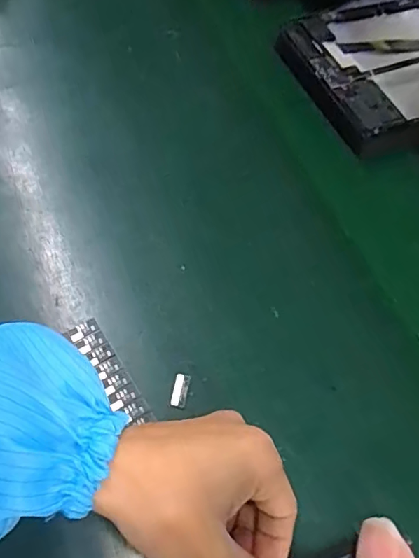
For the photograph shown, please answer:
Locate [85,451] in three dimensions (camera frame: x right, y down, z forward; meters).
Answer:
(-0.057, 0.076, 0.207)

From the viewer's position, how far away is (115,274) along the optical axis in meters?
0.329

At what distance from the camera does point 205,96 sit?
17.09 inches

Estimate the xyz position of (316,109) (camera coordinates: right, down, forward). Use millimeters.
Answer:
(88, -151, 446)

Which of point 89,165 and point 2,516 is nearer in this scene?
point 2,516

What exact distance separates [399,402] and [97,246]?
22.3cm

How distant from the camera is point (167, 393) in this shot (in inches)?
11.78

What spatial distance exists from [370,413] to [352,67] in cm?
30.2

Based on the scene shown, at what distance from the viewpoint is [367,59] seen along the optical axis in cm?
46.8

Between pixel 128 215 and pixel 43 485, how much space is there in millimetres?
210

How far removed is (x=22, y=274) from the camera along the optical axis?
1.014ft

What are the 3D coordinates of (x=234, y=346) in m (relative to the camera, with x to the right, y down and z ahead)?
(0.012, 0.045, 0.328)

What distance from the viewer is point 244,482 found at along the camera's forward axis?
0.754 ft

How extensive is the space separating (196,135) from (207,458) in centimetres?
27.4

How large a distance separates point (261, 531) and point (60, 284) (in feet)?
0.614

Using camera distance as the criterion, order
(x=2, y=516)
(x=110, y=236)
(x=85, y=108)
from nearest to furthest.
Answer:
(x=2, y=516), (x=110, y=236), (x=85, y=108)

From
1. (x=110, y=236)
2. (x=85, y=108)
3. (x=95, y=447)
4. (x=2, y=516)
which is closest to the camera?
(x=2, y=516)

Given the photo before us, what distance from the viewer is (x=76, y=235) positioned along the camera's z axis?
334 millimetres

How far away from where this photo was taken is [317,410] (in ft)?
1.053

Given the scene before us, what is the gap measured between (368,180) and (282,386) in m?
0.206

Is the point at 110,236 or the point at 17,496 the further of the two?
the point at 110,236

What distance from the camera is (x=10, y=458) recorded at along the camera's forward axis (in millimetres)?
188
